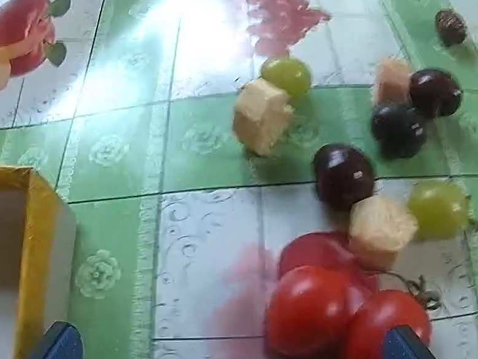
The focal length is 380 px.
Teleop here, how wide is the red tomato at pixel (305, 316) so I can set the jaws, in centimetres? A rough figure will do.
3 cm
Find the depth of the red tomato at pixel (305, 316).
A. 13 cm
B. 9 cm
A
